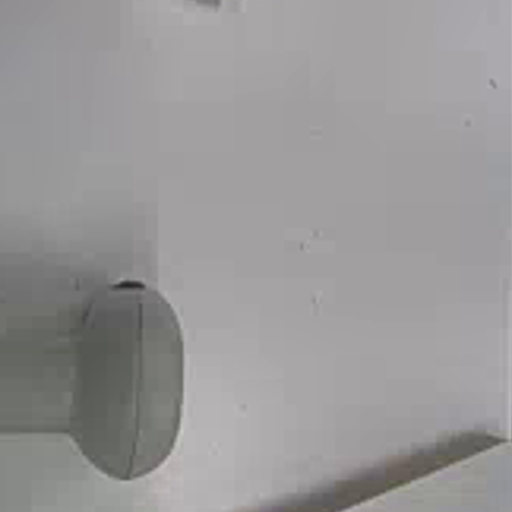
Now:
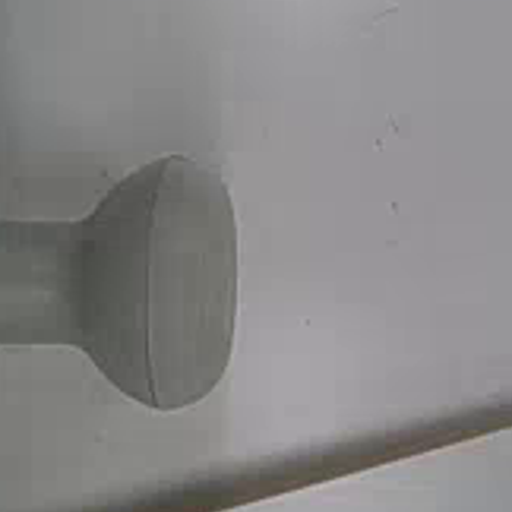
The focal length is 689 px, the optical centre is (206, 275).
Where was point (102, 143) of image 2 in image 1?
[75, 261]
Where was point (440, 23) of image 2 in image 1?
[351, 142]
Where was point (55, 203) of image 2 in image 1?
[34, 317]
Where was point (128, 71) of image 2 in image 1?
[98, 196]
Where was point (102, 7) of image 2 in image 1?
[78, 141]
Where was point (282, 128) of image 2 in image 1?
[224, 238]
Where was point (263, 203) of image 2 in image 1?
[208, 305]
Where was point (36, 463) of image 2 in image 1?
out of view
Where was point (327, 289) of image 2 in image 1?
[257, 375]
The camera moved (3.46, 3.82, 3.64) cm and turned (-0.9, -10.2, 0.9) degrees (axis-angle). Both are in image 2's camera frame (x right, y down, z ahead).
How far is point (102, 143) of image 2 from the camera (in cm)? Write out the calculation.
Match in image 1: (75, 261)
Lens distortion: small
Corrected for the turn = (75, 261) rotated by (0.9, 10.2, -0.9) degrees = (199, 252)
Shift in y = 252 − 143 = 109 px
Pixels from centre = 252 − 275 = -23 px
Depth = (focal length × move down − pixels from centre × move ahead) / shift = (689 × 3.82 − (-23) × 3.64) / 109 = (2631.98 − (-83.72)) / 109 = 2715.7 / 109 = 24.9 cm
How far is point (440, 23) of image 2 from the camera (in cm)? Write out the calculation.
Match in image 1: (351, 142)
Lens distortion: small
Corrected for the turn = (351, 142) rotated by (0.9, 10.2, -0.9) degrees = (484, 120)
Shift in y = 120 − 23 = 97 px
Pixels from centre = 120 − 275 = -155 px
Depth = (focal length × move down − pixels from centre × move ahead) / shift = (689 × 3.82 − (-155) × 3.64) / 97 = (2631.98 − (-564.2)) / 97 = 3196.18 / 97 = 33.0 cm
